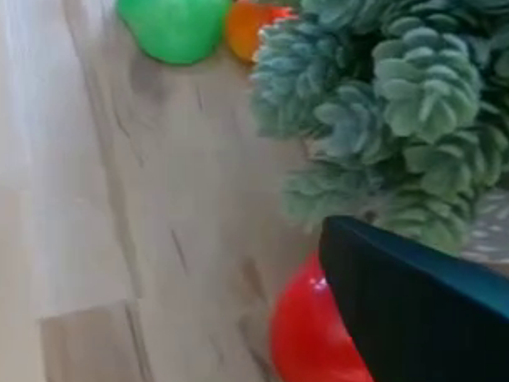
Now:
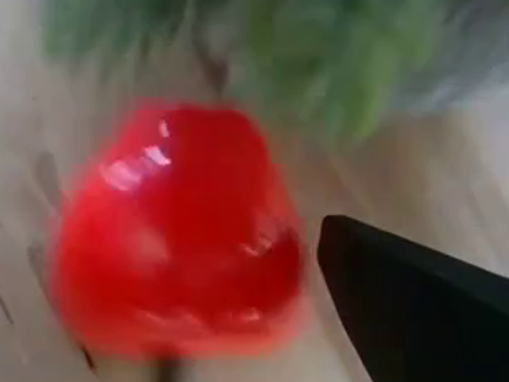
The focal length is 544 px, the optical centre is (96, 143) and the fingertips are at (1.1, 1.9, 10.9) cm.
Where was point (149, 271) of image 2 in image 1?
[338, 345]
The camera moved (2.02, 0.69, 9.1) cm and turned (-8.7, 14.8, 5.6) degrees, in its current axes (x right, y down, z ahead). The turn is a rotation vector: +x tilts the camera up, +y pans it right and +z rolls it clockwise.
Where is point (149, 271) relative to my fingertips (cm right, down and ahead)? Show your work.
In image 1: (338, 345)
Lens distortion: small
Corrected for the turn = (338, 345) rotated by (8.7, -14.8, -5.6) degrees = (190, 229)
Disparity in y = 229 - 271 = -42 px
Pixels from centre = 229 - 143 = 86 px
Depth = (focal length × move down - pixels from centre × move ahead) / disparity = (544 × 0.69 - 86 × 9.1) / (-42) = (375.36 - 782.6) / (-42) = -407.24 / (-42) = 9.7 cm
Right of the camera = (x - centre x) × depth / focal length = (149 - 96) × 9.7 / 544 = 0.9 cm
Down from the camera = (y - centre y) × depth / focal length = (271 - 143) × 9.7 / 544 = 2.3 cm
From the fingertips = (right, down, depth) - fingertips = (0.9, 2.3, 9.7) - (1.1, 1.9, 10.9) = (-0.2, 0.4, -1.2) cm
Between the fingers? yes
